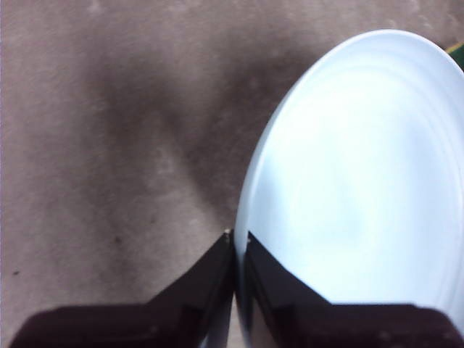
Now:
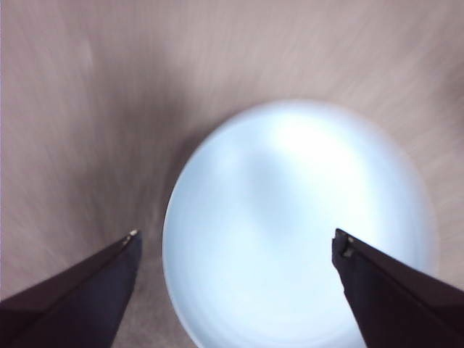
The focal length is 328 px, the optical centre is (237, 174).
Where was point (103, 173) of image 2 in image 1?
[111, 115]
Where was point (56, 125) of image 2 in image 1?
[64, 68]
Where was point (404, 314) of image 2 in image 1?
on the gripper
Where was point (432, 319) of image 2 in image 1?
on the gripper
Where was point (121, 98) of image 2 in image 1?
[125, 42]
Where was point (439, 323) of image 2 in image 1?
on the gripper
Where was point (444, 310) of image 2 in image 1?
on the gripper
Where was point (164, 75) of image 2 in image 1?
[166, 20]
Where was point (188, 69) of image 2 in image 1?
[189, 15]
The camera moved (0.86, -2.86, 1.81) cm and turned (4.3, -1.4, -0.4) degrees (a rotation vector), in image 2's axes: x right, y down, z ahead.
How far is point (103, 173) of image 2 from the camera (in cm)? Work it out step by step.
Match in image 1: (111, 115)
Lens distortion: small
Corrected for the turn = (111, 115) rotated by (-4.3, 1.4, 0.4) degrees = (122, 140)
Parallax in y = 140 - 173 = -33 px
Pixels from centre = 140 - 174 = -34 px
Depth = (focal length × move down - pixels from centre × move ahead) / parallax = (328 × (-2.86) - (-34) × 1.81) / (-33) = (-938.08 - (-61.54)) / (-33) = -876.54 / (-33) = 26.6 cm
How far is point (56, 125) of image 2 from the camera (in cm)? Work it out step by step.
Match in image 1: (64, 68)
Lens distortion: small
Corrected for the turn = (64, 68) rotated by (-4.3, 1.4, 0.4) degrees = (78, 95)
Parallax in y = 95 - 125 = -30 px
Pixels from centre = 95 - 174 = -79 px
Depth = (focal length × move down - pixels from centre × move ahead) / parallax = (328 × (-2.86) - (-79) × 1.81) / (-30) = (-938.08 - (-142.99)) / (-30) = -795.09 / (-30) = 26.5 cm
